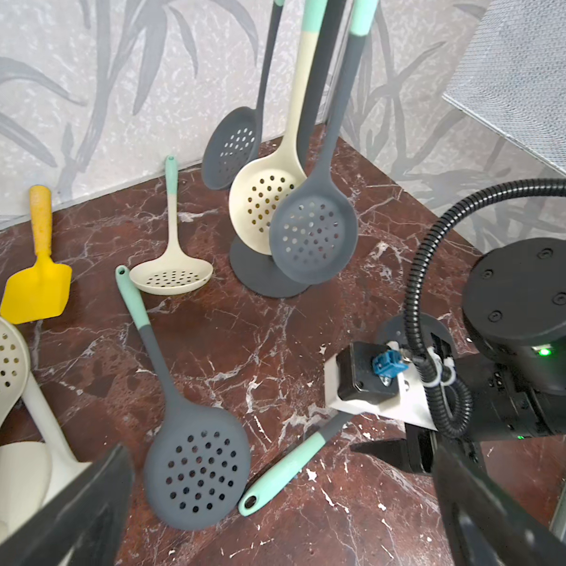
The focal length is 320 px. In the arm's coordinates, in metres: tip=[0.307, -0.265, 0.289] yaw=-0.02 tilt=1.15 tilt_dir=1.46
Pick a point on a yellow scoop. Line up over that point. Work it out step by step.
Yellow scoop: at (36, 295)
Spot straight below the gripper: (227, 524)
Error right in the image ≈ -0.247 m
Error up in the image ≈ 0.202 m
Image right, in the arm's axes = (cos(yaw), sin(yaw)) = (cos(-0.02), sin(-0.02)) = (1.000, -0.020)
Image up, in the arm's axes = (-sin(yaw), cos(yaw)) = (0.020, 1.000)
Move = error right × image right + error up × image up = -0.247 × (1.000, -0.020) + 0.202 × (0.020, 1.000) = (-0.243, 0.207) m
New position = tip + move = (0.307, -0.265) + (-0.243, 0.207) = (0.064, -0.058) m
Distance to move = √((-0.243)² + 0.207²) = 0.319 m
Lined up already (within 0.02 m)? 0.319 ≥ 0.02, so no
